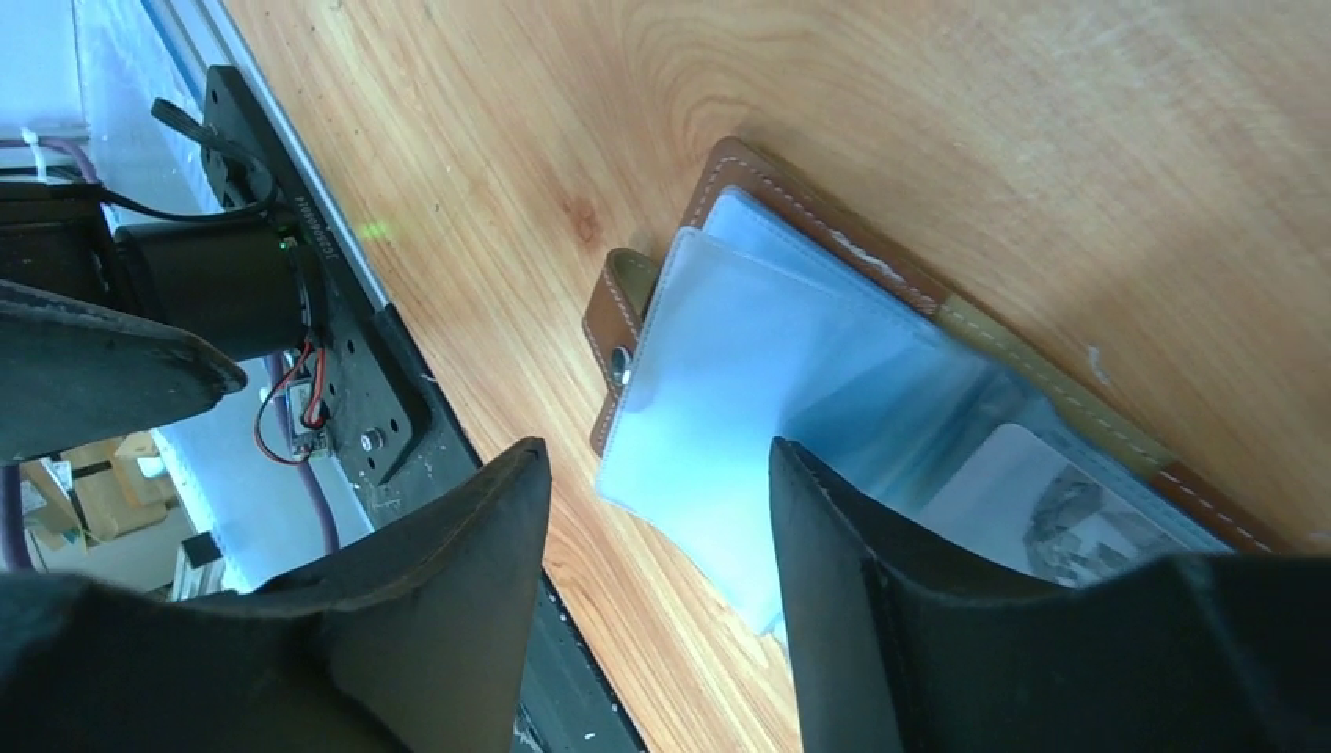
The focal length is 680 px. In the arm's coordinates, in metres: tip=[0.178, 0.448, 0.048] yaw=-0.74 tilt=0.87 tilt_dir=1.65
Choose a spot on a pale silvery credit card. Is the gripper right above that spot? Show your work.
Pale silvery credit card: at (1019, 509)
Going straight down, the gripper lands at: (666, 437)
Offset right in the image ≈ 0.073 m
Offset up in the image ≈ 0.003 m
Image right, in the arm's axes = (cos(yaw), sin(yaw)) = (cos(-0.74), sin(-0.74)) = (0.738, -0.674)
Image up, in the arm's axes = (-sin(yaw), cos(yaw)) = (0.674, 0.738)
Move = offset right · image right + offset up · image up = 0.073 · (0.738, -0.674) + 0.003 · (0.674, 0.738) = (0.056, -0.047) m
Goal = tip + move = (0.178, 0.448) + (0.056, -0.047) = (0.234, 0.401) m
Length of the move = √(0.056² + (-0.047)²) = 0.073 m
Lined up (within 0.02 m)? 0.073 ≥ 0.02, so no
